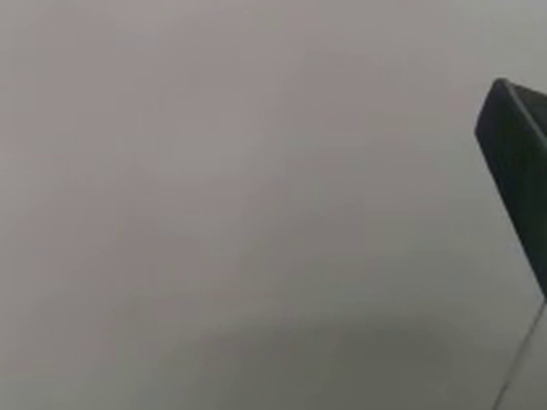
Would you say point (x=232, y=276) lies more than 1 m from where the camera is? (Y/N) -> N.
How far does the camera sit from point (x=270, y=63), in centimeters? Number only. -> 40.6
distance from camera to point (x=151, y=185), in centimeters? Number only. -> 45.5
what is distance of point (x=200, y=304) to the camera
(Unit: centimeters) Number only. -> 54.2
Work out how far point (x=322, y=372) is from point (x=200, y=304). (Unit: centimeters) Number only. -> 12.1
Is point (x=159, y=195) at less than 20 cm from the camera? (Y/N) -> N.
